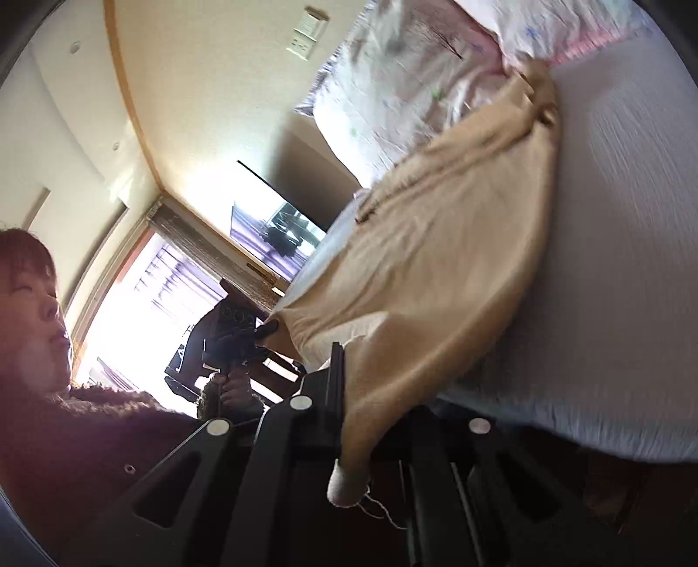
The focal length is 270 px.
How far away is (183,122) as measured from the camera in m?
1.167

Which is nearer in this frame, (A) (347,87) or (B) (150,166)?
(A) (347,87)

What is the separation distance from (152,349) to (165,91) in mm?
3508

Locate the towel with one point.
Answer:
(445,262)

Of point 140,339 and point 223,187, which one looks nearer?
point 223,187

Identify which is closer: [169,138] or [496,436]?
[496,436]

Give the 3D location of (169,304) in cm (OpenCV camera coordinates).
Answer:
(-266.5, 30.0, 334.4)

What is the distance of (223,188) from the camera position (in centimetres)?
170.5

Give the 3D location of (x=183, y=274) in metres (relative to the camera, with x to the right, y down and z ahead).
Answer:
(-2.414, -0.146, 3.391)

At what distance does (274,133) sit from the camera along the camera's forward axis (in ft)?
3.215

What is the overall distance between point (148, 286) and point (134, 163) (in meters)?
2.100

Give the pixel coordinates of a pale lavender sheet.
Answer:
[611,262]

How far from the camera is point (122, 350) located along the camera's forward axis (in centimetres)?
279.4

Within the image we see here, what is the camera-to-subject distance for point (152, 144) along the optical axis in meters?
1.626

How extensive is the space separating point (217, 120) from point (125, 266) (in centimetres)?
273.4

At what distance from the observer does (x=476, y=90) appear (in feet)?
1.119

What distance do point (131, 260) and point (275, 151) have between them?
2.939m

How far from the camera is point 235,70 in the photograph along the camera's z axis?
0.716 m

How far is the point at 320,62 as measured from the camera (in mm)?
593
